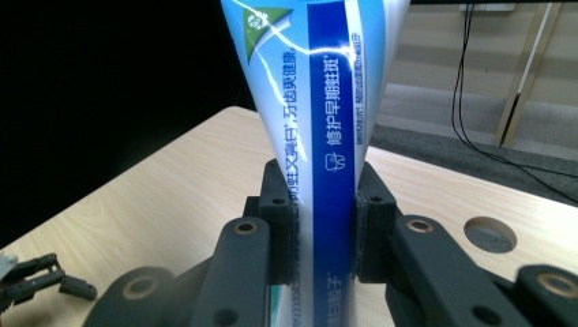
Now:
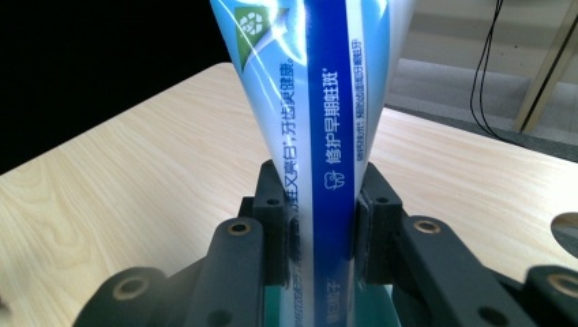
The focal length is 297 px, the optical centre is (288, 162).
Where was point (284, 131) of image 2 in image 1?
moved
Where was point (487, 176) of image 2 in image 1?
[427, 194]
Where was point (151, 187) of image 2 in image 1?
[187, 212]
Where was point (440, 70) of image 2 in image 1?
[425, 91]
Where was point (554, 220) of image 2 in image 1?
[467, 222]
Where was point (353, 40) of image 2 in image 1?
moved
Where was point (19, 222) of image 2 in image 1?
[92, 242]
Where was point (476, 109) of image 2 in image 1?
[458, 127]
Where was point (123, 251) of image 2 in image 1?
[173, 259]
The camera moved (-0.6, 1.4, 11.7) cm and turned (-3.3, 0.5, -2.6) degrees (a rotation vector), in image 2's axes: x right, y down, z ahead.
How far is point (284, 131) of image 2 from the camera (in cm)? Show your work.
Same point in image 1: it moved, so can't triangulate
Depth ≈ 7.8 cm
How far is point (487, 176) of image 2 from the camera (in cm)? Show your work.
Same point in image 1: (427, 194)
Lens distortion: small
Without the rotation = (427, 194) rotated by (3.3, -0.5, 2.6) degrees = (422, 183)
Disparity in x = 422 − 487 = -65 px
Pixels from centre = 422 − 288 = 134 px
Depth = (focal length × move right − pixels from centre × move ahead) ÷ disparity = (297 × (-0.6) − 134 × 11.7) ÷ (-65) = (-178.2 − 1567.8) ÷ (-65) = -1746 ÷ (-65) = 26.9 cm
